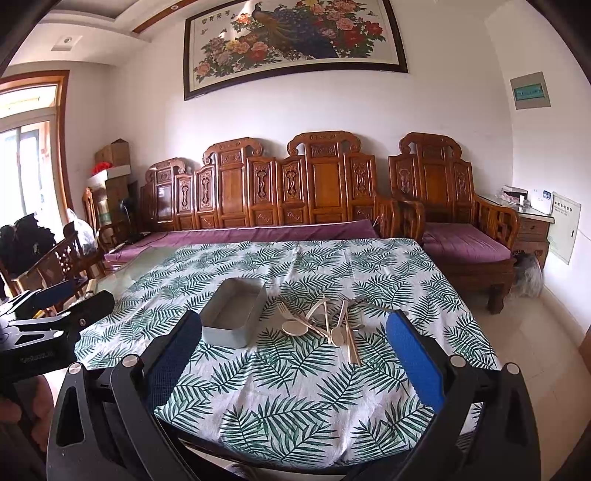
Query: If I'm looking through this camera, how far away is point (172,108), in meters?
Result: It's 1.53 m away.
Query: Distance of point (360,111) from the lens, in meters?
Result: It's roughly 1.35 m from the lens.
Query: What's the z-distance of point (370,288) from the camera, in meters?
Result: It's 0.60 m away.
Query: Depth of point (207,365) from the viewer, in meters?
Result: Close to 0.39 m.
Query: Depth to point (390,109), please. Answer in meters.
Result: About 1.30 m.
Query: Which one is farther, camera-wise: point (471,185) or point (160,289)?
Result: My answer is point (471,185).
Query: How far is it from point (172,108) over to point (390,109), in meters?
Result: Approximately 1.80 m.
